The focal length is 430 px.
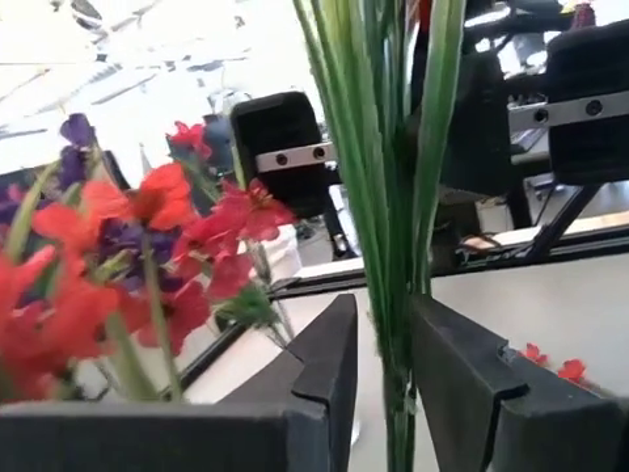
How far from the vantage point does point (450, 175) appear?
17.0cm

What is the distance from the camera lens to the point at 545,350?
0.441 m

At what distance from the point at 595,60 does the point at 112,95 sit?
4023 mm

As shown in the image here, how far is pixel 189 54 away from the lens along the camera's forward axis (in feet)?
12.170

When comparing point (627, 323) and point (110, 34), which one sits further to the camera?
point (110, 34)

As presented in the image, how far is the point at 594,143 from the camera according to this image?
0.169 metres

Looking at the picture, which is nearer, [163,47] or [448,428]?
[448,428]

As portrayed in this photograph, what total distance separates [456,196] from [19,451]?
6.54 inches

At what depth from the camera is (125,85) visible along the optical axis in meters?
3.635

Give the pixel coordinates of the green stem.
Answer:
[381, 197]

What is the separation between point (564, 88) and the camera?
0.169 metres

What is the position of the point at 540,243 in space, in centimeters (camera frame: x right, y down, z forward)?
(34.9, 1.1, 62.3)

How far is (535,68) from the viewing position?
171mm

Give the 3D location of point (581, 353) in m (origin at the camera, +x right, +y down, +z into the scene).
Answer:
(0.279, 0.123, 0.417)

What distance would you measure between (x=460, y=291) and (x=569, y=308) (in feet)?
0.542

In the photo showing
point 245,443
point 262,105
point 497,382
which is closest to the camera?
point 245,443

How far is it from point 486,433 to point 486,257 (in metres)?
0.675

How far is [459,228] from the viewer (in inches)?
28.71
